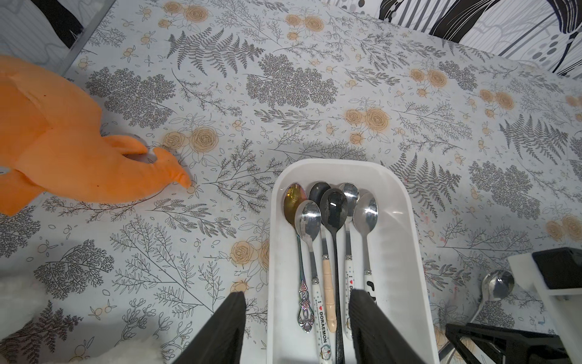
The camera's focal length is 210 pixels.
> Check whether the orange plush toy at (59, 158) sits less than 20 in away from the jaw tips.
Yes
